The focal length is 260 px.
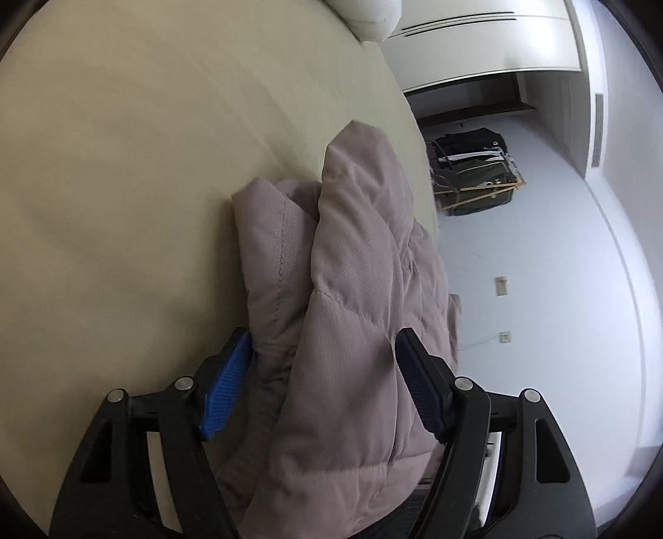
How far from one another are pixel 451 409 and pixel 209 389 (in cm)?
7.7

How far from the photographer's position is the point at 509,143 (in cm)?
211.0

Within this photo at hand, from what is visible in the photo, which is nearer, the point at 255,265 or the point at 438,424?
the point at 438,424

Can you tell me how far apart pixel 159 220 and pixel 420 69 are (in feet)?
6.66

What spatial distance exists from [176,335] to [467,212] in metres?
2.59

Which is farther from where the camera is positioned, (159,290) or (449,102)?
(449,102)

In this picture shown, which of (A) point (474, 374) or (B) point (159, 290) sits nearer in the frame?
(B) point (159, 290)

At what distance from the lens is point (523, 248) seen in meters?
1.77

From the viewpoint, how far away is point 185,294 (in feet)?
0.30

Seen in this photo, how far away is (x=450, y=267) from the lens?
2.10 m

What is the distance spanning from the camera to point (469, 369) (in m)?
1.71

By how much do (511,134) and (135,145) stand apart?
3.43 meters

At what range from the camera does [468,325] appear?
183.3 centimetres

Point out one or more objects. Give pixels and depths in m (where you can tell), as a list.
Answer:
- bed (124,187): 0.067 m
- mauve padded jacket (352,290)

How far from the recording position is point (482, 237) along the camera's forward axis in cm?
202.7

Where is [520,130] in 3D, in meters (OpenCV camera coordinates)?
(2.351, -1.662, 2.066)

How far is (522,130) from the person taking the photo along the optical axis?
2.04m

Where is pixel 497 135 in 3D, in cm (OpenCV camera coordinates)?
(176.4, -136.1, 191.7)
